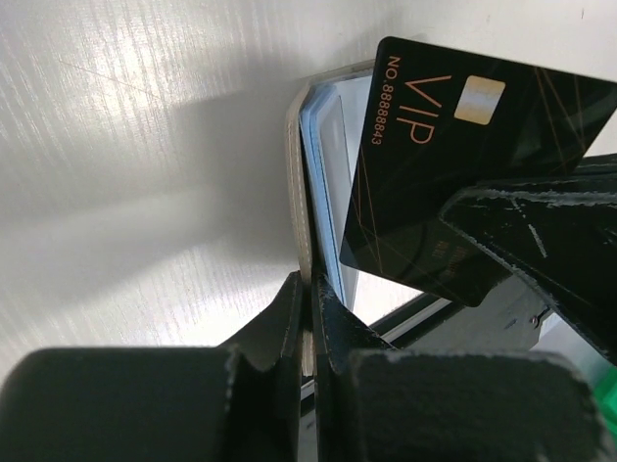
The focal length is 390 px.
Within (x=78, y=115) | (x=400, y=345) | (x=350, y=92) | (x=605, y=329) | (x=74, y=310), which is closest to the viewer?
(x=605, y=329)

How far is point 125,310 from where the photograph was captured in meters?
0.17

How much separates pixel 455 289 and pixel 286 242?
0.297ft

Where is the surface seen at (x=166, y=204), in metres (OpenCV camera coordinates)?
(-0.060, -0.011, 0.162)

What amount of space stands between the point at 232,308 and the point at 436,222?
0.11 m

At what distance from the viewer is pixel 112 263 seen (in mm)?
157

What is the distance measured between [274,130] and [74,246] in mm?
96

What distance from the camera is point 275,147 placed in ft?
0.60

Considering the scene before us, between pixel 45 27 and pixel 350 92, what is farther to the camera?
pixel 350 92

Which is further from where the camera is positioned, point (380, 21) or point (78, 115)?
point (380, 21)

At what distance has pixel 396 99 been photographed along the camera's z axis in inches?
4.83

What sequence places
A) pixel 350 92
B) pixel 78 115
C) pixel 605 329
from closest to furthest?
pixel 605 329, pixel 78 115, pixel 350 92

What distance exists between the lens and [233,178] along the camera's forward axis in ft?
0.57

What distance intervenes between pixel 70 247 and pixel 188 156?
0.189 feet

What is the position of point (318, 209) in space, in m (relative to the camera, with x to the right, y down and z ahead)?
(0.004, -0.007, 0.138)

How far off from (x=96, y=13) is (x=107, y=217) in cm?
7.2

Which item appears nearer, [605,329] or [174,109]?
[605,329]

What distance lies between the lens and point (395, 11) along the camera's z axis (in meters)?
0.19

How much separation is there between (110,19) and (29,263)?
3.63 inches

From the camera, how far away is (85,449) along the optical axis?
0.03 metres

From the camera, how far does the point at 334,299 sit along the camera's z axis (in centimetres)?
11.1

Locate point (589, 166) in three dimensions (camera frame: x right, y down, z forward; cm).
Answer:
(8.0, -1.8, 10.7)

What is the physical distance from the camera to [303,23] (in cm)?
16.9
